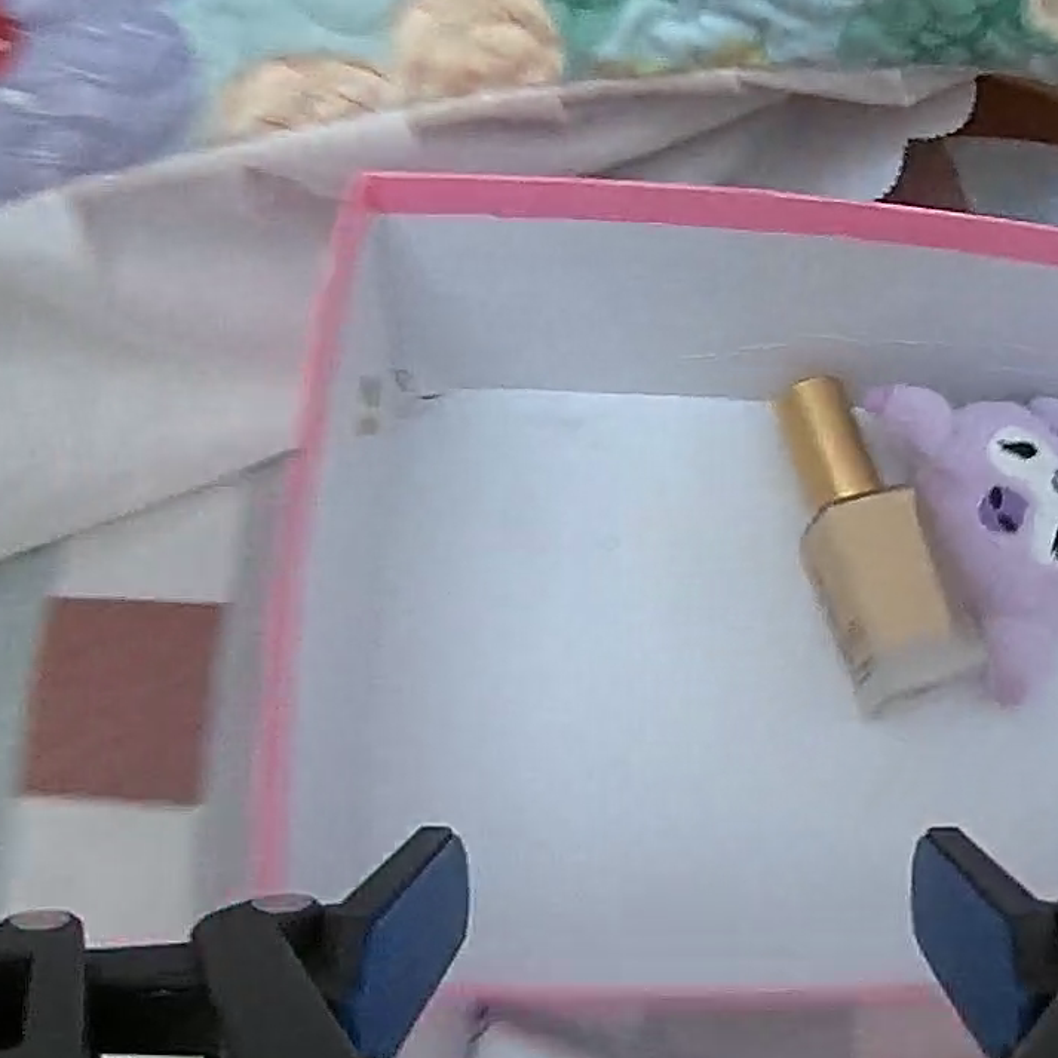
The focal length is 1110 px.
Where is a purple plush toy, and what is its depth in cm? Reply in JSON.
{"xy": [1042, 496], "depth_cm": 33.6}
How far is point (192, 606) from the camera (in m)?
0.337
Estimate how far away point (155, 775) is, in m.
0.312
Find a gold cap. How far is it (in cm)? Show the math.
Location: (819, 429)
Edges: (802, 380), (847, 498)
Apparent size = sqrt((847 - 802)^2 + (498 - 380)^2) = 126 px
Real size ≈ 4.2 cm
Depth = focal length * real size / apparent size = 1110 * 4.2 / 126 = 37.0 cm
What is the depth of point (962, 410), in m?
0.351
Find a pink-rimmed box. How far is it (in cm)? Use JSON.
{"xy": [548, 631], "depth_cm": 34.2}
